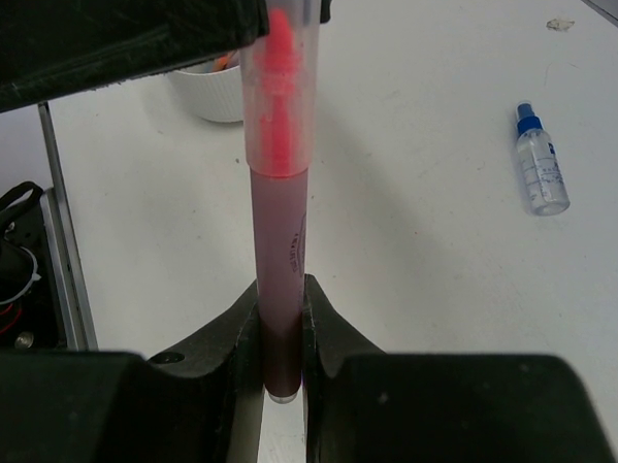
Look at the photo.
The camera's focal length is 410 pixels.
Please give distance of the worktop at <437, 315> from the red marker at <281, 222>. approx. 13.0 inches
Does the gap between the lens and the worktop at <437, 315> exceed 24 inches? no
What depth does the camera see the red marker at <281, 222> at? approx. 3.2 inches
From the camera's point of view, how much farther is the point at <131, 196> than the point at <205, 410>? approx. 16.8 inches
